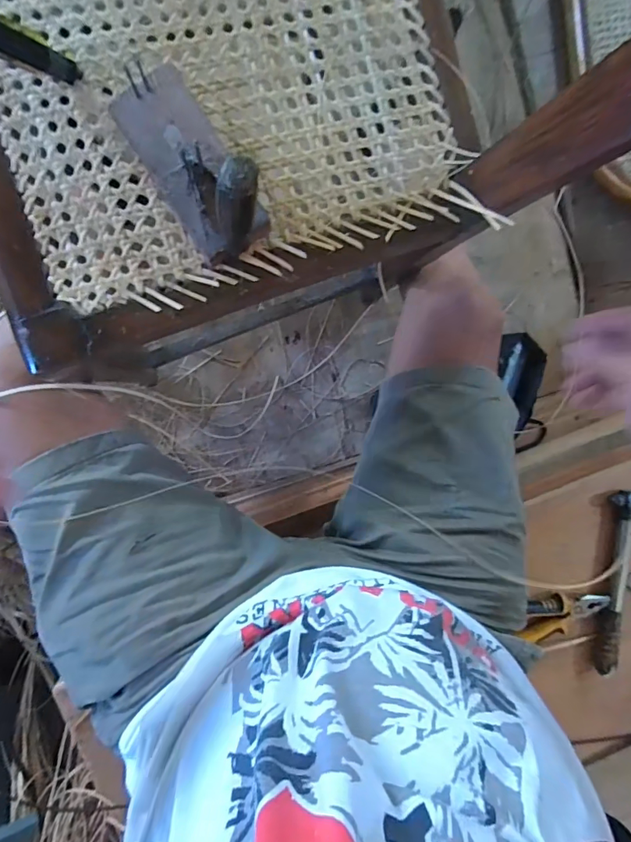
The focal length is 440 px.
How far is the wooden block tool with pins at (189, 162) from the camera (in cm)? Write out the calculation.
Opposite edges: (125, 67), (250, 246)
Real size ≈ 14.4 cm
Size in pixels = √((250 − 125)² + (246 − 67)²) = 218 px
Distance = focal length × real size ÷ size in pixels = 440 × 14.4 ÷ 218 = 29.1 cm
